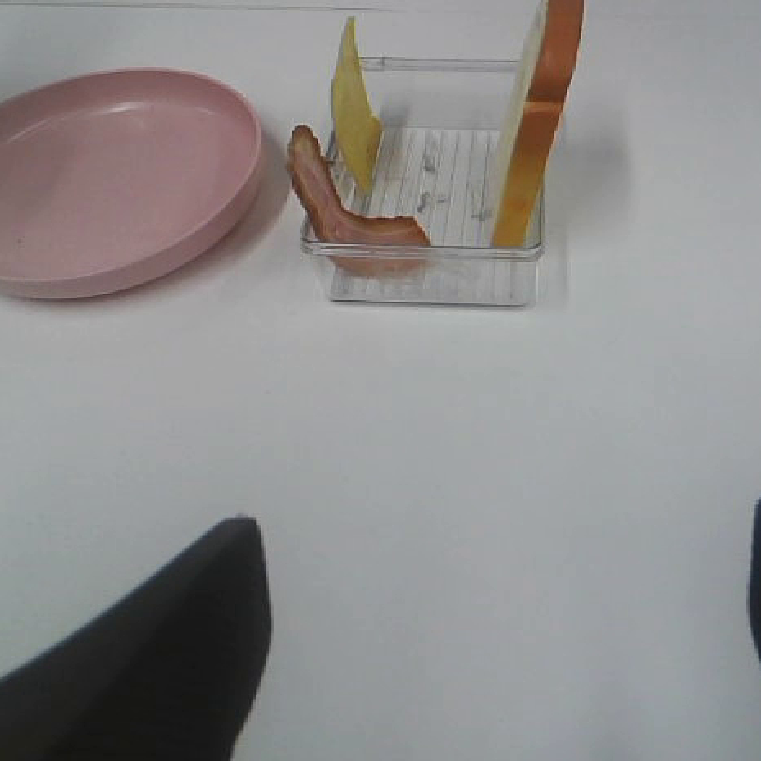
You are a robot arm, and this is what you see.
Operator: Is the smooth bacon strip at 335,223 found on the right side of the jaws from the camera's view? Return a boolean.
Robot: False
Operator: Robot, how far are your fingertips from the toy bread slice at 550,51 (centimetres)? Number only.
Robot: 34.0
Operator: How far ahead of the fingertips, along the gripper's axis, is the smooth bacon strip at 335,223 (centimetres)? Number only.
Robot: 34.6
